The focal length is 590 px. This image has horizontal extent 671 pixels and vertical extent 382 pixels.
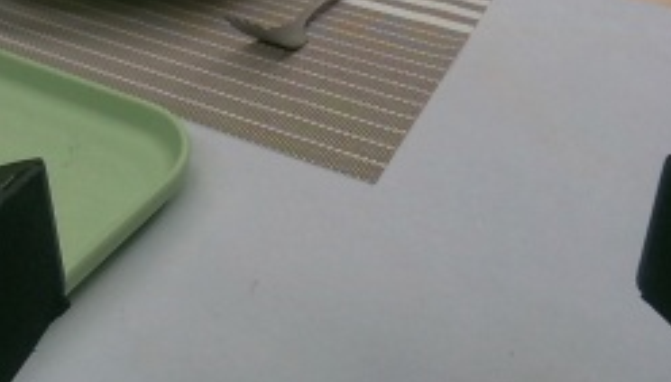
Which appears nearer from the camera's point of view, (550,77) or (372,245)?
(372,245)

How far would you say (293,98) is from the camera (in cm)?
26.5

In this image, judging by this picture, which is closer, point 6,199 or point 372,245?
point 6,199

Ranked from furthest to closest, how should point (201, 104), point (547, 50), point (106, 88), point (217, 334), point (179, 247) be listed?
point (547, 50)
point (201, 104)
point (106, 88)
point (179, 247)
point (217, 334)

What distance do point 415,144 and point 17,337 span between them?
0.637 ft

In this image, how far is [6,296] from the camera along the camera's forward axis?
69mm

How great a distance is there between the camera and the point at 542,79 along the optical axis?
0.301 meters

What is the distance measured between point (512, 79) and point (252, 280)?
0.599 feet

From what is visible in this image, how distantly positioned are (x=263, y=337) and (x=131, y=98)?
0.115m

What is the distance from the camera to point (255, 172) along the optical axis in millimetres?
225

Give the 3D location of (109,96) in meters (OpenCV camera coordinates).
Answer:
(-0.090, -0.038, 0.230)

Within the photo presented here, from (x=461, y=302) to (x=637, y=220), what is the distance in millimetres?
85

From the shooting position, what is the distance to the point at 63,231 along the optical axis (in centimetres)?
18.5

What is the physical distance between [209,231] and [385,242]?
0.196 ft

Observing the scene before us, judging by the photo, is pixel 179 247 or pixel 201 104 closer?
pixel 179 247

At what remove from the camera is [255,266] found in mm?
188

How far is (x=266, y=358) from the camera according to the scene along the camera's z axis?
162 mm

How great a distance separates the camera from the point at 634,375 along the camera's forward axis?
16.9 cm

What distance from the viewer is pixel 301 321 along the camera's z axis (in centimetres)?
17.3

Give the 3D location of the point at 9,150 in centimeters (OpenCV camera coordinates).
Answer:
(-12.2, -1.5, 21.3)

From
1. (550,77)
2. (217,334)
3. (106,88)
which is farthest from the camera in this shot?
(550,77)

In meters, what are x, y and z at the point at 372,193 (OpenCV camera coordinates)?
(0.013, 0.001, 0.220)

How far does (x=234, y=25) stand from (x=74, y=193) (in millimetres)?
132
